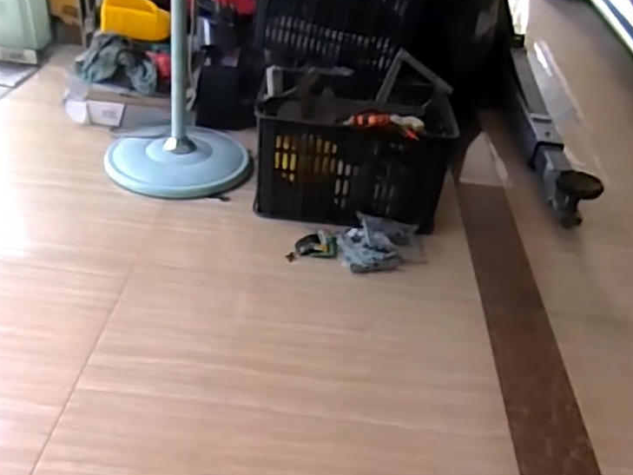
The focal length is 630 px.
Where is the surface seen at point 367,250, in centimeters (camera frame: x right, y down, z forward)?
(12.7, 3.3, 155.6)

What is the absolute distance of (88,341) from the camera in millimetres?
1254

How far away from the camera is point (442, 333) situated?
1381 millimetres

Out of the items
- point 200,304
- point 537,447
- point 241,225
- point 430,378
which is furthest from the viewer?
point 241,225

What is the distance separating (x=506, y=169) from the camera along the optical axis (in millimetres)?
2180

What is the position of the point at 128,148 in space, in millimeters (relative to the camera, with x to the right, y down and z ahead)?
(-554, -263, 1893)

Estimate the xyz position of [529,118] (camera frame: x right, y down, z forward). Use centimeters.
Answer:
(71.4, -39.8, 212.8)

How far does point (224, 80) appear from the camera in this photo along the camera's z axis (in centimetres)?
211.2

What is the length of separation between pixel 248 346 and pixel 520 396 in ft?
1.829

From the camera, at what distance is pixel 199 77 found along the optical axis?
2.030m

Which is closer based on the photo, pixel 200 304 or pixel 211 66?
pixel 200 304

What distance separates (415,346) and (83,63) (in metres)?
1.377

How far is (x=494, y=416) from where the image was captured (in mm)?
1195

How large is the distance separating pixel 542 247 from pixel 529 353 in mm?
418

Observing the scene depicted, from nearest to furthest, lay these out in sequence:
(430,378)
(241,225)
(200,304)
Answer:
(430,378) → (200,304) → (241,225)

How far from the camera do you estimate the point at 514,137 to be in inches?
86.71

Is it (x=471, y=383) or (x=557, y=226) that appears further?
(x=557, y=226)

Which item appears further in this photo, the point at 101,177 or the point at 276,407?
the point at 101,177

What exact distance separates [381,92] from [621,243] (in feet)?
3.556

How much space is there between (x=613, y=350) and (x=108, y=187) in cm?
133.5

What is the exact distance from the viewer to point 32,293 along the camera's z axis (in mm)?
1324

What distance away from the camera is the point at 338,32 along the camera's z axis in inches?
78.32

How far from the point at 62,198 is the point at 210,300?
1.792 ft
